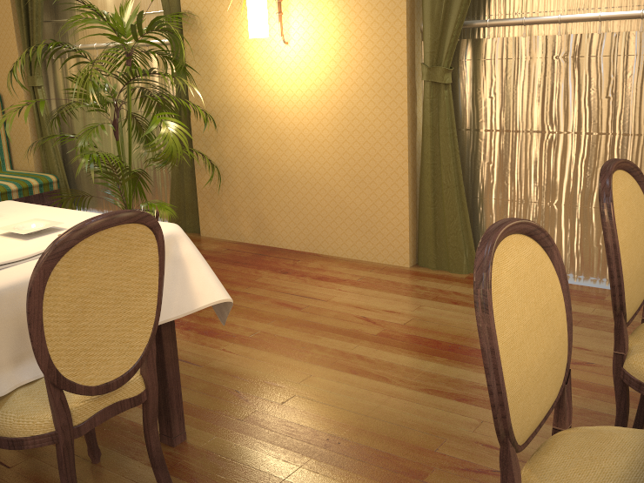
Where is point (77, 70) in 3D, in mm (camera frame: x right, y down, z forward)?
(-1946, -1363, 6037)

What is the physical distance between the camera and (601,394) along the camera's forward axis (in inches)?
114

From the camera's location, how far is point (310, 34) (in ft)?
14.7

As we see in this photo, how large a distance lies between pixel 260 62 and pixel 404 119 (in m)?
1.04

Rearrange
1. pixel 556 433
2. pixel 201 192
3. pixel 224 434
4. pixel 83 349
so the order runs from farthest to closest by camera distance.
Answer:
1. pixel 201 192
2. pixel 224 434
3. pixel 83 349
4. pixel 556 433

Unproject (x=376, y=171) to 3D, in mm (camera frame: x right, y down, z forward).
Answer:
(309, -404, 4455)

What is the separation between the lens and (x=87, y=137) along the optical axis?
14.5ft

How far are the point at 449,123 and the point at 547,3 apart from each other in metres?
0.75

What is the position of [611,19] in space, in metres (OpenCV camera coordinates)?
(1.36, -1.04, 3.73)

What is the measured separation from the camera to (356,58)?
171 inches

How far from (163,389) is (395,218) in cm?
221

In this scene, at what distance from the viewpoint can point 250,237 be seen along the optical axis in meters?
5.14

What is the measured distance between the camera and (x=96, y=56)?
592cm

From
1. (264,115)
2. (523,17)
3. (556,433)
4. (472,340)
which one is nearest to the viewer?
(556,433)

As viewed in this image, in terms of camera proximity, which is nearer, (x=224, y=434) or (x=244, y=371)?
(x=224, y=434)

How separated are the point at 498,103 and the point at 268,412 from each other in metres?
2.20

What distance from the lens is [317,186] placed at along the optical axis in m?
4.72

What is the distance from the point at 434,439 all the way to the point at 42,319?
143cm

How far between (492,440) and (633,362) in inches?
25.8

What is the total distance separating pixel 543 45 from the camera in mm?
3956

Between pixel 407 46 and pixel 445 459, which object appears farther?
pixel 407 46

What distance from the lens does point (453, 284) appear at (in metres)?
4.17

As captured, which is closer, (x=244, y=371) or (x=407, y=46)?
(x=244, y=371)
